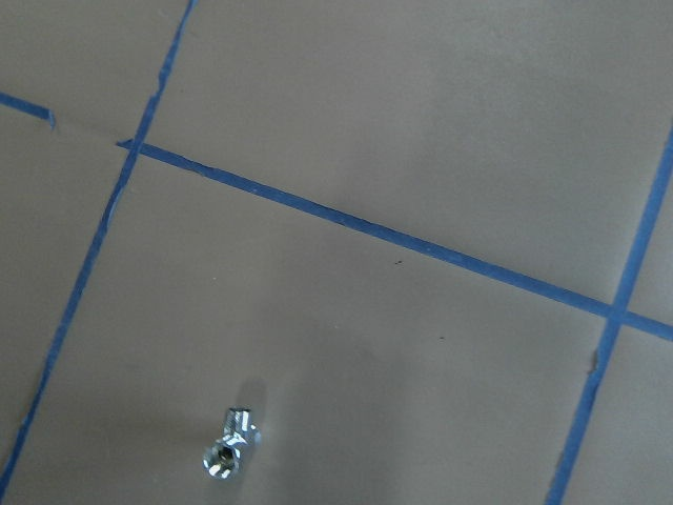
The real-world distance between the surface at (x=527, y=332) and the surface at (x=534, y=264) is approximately 5.1 centimetres.
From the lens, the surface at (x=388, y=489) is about 36.0 centimetres away.
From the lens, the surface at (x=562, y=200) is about 36.6 centimetres away.
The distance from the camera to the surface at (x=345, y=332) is 37.6 centimetres.
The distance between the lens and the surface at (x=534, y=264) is 36.4 centimetres.
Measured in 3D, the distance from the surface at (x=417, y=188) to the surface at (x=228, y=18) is 22.1 centimetres.
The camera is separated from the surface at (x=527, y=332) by 35.9 centimetres.
